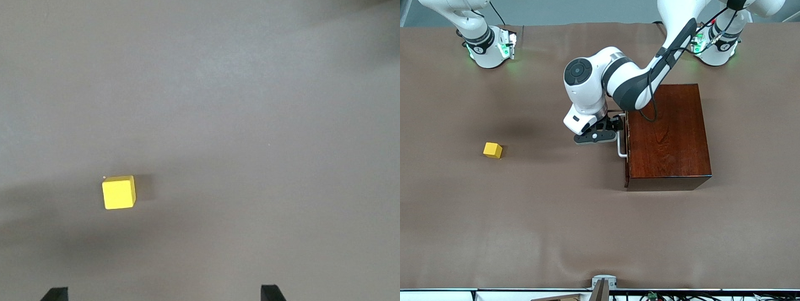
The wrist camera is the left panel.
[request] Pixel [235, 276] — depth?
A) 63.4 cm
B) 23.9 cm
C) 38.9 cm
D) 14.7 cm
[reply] A
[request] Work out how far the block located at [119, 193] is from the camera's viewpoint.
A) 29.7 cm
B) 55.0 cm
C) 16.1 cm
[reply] B
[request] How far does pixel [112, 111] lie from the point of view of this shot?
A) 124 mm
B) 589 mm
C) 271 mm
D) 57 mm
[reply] B
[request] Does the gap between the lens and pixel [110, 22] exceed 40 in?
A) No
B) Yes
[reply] A
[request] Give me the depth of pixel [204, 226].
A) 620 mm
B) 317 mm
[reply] A
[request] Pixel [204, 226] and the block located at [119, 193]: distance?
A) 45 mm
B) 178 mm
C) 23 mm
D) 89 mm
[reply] B
